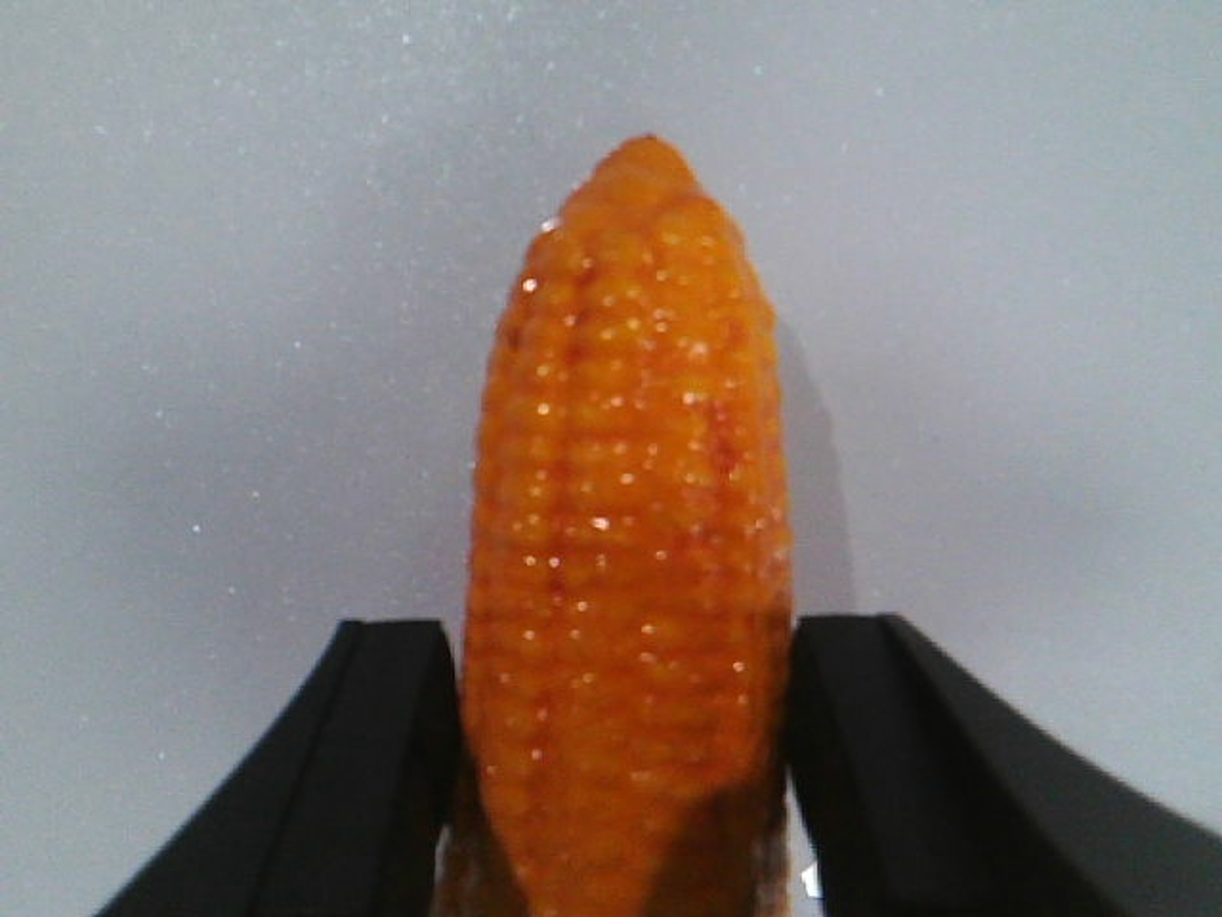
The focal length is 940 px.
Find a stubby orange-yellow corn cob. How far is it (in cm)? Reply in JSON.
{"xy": [625, 650], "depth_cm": 10.0}
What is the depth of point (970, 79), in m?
0.134
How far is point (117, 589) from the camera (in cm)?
15.2
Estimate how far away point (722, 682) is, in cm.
10.1
